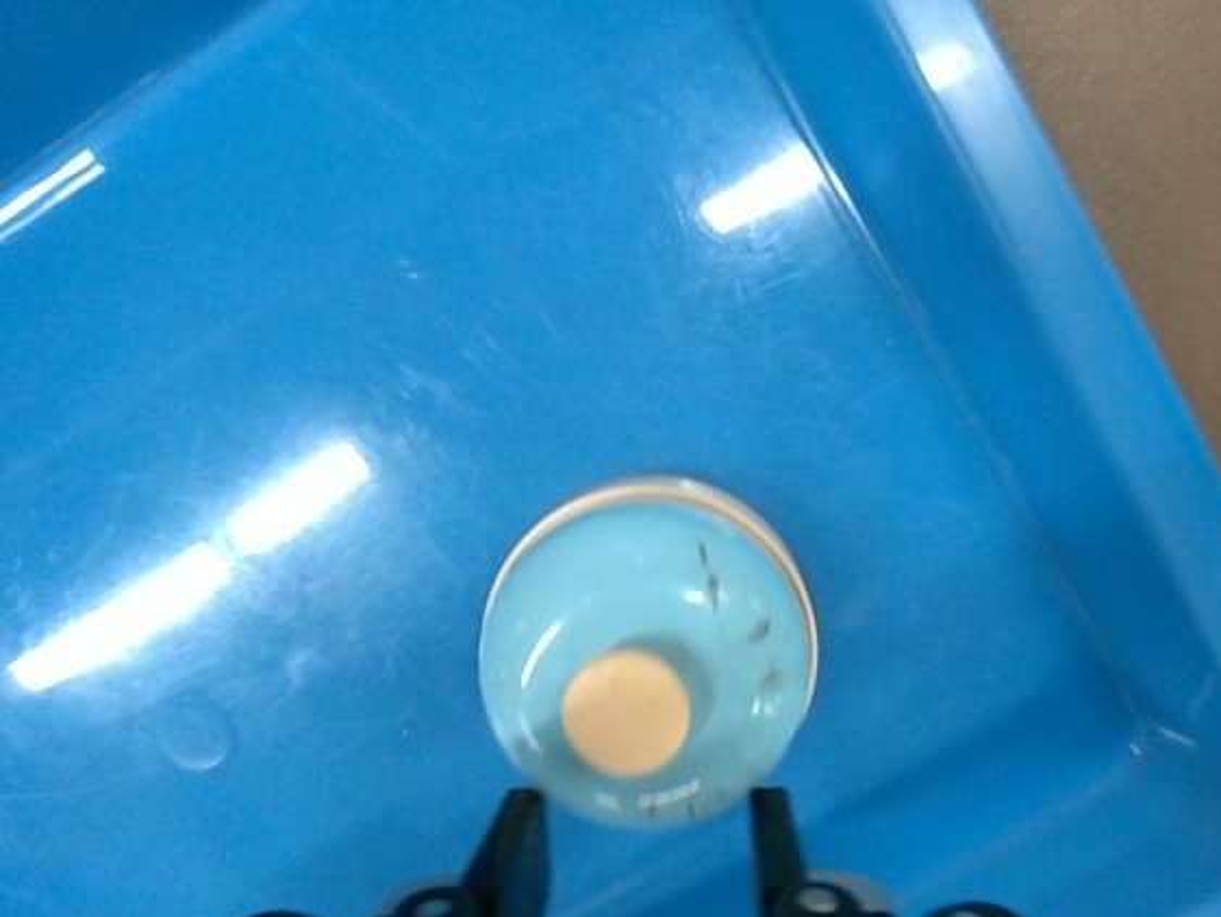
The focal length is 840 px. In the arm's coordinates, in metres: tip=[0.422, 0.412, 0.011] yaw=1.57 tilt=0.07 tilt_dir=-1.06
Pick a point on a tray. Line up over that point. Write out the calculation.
Tray: at (1043, 433)
Going straight down, the gripper lands at: (653, 793)
Gap right in the image: about 0.072 m
Gap up in the image: about 0.076 m
Image right, in the arm's axes = (cos(yaw), sin(yaw)) = (cos(1.57), sin(1.57)) = (0.001, 1.000)
Image up, in the arm's axes = (-sin(yaw), cos(yaw)) = (-1.000, 0.001)
Move = gap right * image right + gap up * image up = 0.072 * (0.001, 1.000) + 0.076 * (-1.000, 0.001) = (-0.076, 0.072) m
Goal = tip + move = (0.422, 0.412) + (-0.076, 0.072) = (0.346, 0.484) m
Distance to move = sqrt((-0.076)^2 + 0.072^2) = 0.105 m
Lined up to begin with (within 0.02 m)? 0.105 >= 0.02, so no
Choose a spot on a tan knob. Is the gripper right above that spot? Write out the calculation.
Tan knob: at (648, 683)
Going straight down, the gripper lands at: (653, 793)
Gap right in the image: about 0.004 m
Gap up in the image: about 0.038 m
Image right, in the arm's axes = (cos(yaw), sin(yaw)) = (cos(1.57), sin(1.57)) = (0.001, 1.000)
Image up, in the arm's axes = (-sin(yaw), cos(yaw)) = (-1.000, 0.001)
Move = gap right * image right + gap up * image up = 0.004 * (0.001, 1.000) + 0.038 * (-1.000, 0.001) = (-0.038, 0.004) m
Goal = tip + move = (0.422, 0.412) + (-0.038, 0.004) = (0.384, 0.416) m
Distance to move = sqrt((-0.038)^2 + 0.004^2) = 0.038 m
Lined up (within 0.02 m)? 0.038 >= 0.02, so no
